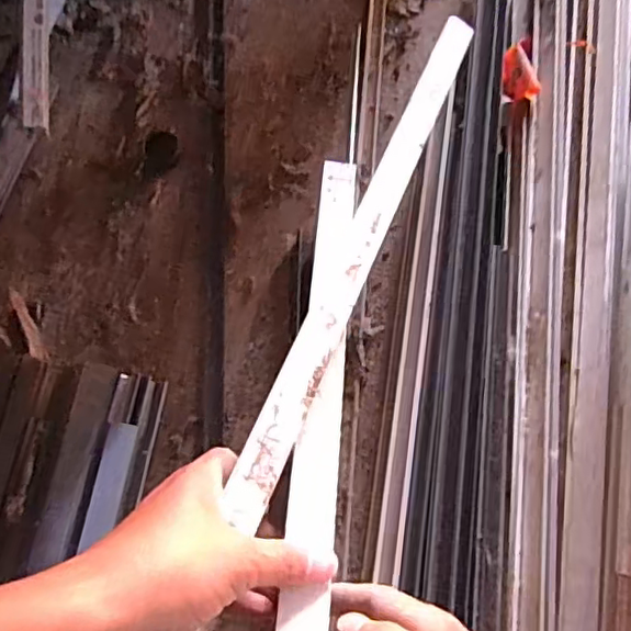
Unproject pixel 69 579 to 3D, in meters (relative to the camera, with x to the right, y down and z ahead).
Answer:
(-0.106, 0.114, 0.292)

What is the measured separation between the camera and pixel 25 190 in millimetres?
684

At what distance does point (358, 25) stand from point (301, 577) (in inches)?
24.00

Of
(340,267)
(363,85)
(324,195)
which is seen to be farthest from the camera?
(363,85)

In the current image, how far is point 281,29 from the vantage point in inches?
29.37

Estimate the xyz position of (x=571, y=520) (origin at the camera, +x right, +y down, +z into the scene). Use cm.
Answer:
(20.7, 16.5, 54.2)

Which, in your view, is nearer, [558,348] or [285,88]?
[558,348]

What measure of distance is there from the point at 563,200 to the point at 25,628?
567 millimetres

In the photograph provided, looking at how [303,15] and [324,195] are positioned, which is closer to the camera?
[324,195]

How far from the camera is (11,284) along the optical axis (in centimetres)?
65.9

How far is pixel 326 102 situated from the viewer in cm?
70.6

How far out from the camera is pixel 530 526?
538 mm

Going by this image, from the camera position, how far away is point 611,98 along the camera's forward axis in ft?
2.202

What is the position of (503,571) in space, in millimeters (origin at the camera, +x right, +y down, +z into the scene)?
(149, 202, 534)

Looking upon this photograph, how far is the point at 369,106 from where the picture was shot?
0.703 m

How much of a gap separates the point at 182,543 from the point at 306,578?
0.080m

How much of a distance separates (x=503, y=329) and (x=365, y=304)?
13.0 cm

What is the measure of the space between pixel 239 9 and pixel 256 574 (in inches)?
25.46

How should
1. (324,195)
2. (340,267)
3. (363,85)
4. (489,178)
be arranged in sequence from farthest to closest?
(363,85) > (489,178) > (324,195) > (340,267)

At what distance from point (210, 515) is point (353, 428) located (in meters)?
0.275

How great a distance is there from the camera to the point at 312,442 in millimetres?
426

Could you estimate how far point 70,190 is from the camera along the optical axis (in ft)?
2.263

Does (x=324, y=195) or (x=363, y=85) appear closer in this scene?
(x=324, y=195)
